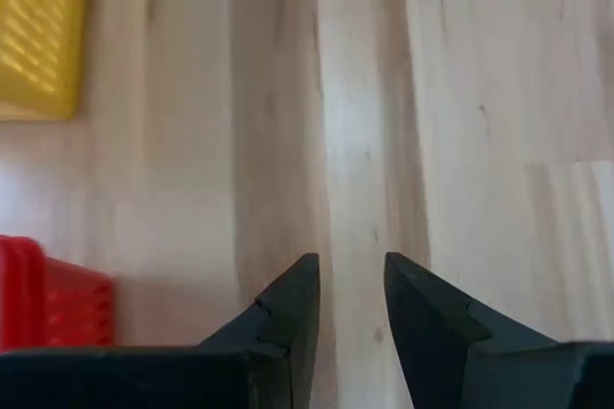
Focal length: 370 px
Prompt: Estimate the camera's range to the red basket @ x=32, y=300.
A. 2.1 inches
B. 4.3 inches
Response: B.

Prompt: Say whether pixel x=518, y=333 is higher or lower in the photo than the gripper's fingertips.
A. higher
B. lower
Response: B.

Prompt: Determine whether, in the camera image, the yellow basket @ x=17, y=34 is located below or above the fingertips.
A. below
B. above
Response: B.

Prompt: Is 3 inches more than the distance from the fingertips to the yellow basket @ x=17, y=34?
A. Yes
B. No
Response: B.

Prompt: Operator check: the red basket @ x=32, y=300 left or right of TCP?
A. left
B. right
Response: A.

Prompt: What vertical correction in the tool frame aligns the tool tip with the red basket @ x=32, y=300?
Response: down: 0.3 inches

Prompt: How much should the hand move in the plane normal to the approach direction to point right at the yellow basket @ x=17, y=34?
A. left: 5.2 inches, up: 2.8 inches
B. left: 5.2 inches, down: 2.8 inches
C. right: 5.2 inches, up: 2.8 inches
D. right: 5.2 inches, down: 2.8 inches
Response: A.

